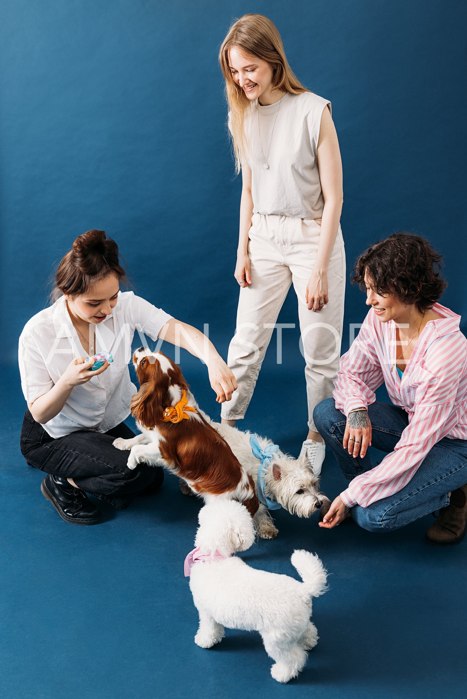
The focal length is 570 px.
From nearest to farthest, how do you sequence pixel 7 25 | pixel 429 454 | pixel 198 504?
pixel 429 454 → pixel 198 504 → pixel 7 25

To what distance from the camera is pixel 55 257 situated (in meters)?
3.65

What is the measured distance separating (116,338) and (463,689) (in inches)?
65.6

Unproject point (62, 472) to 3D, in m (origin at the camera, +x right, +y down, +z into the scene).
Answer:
(-0.68, 0.49, 2.28)

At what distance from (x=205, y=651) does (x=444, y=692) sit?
71 cm

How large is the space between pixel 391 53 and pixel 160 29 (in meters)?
1.31

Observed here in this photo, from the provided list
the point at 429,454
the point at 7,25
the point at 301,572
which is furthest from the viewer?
the point at 7,25

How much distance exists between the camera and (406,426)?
2.24m

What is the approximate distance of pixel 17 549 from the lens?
7.14 feet

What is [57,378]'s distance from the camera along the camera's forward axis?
7.16ft

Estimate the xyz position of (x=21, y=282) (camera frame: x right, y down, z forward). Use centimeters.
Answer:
(-138, -44, 372)

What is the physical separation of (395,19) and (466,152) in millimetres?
887

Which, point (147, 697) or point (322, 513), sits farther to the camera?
point (322, 513)

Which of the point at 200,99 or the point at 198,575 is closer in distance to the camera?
the point at 198,575

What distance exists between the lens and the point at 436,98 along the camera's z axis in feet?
11.0

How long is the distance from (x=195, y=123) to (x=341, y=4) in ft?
3.34

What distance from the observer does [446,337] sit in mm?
1903

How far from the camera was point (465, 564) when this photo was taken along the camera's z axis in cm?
210

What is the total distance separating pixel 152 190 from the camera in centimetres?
349

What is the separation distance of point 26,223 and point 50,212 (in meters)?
0.18

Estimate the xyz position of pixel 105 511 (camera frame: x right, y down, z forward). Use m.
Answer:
(-0.54, 0.69, 2.41)

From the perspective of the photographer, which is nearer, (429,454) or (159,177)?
(429,454)

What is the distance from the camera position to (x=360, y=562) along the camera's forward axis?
6.96 ft
